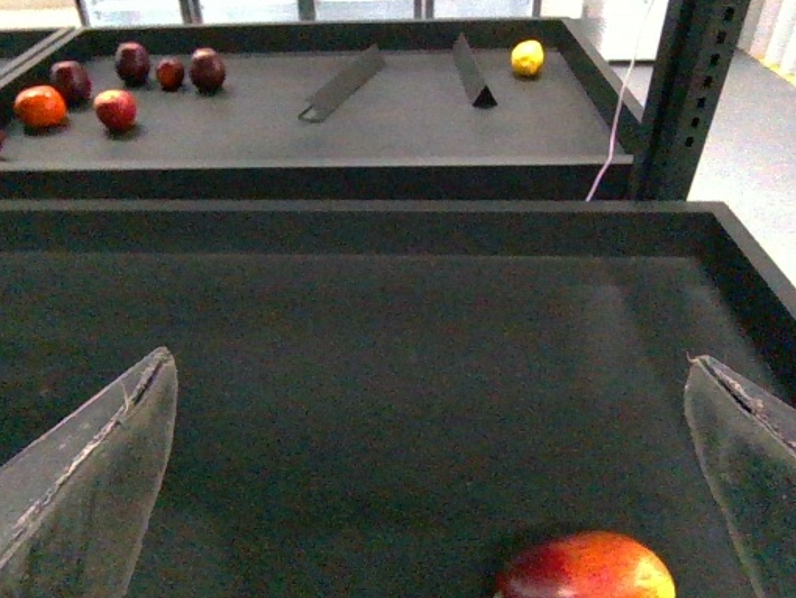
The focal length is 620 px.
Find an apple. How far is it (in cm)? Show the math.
Position in the image: (582, 575)
Edges: (504, 567), (667, 567)
Size in pixels = 667 - 504 = 163 px
Actual size ~ 10.9 cm
Depth = focal length * actual size / size in pixels = 620 * 10.9 / 163 = 41.5 cm
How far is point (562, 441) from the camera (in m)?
0.57
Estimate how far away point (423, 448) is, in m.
0.56
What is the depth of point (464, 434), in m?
0.58
